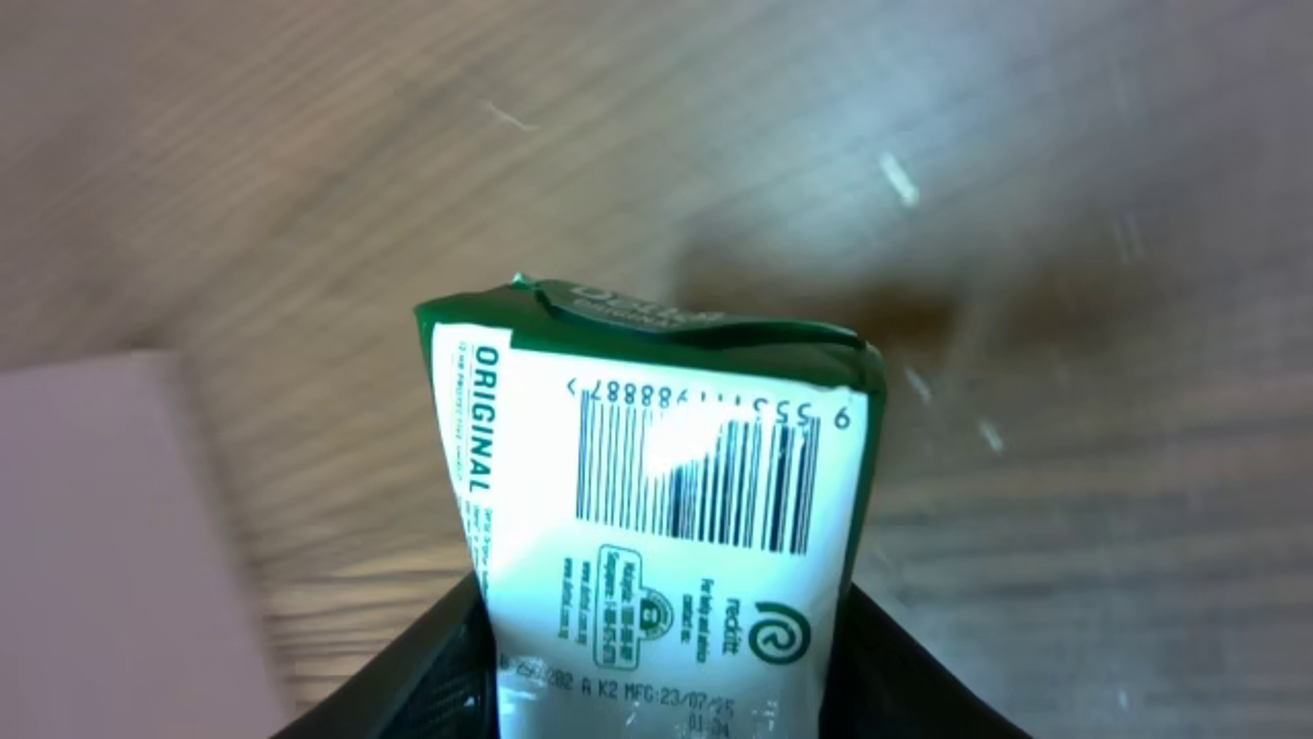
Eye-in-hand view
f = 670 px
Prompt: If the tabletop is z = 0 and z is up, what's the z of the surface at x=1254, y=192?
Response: Roughly 0.0 cm.

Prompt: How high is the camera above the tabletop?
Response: Roughly 14.4 cm.

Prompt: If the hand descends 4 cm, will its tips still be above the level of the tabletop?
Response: Yep.

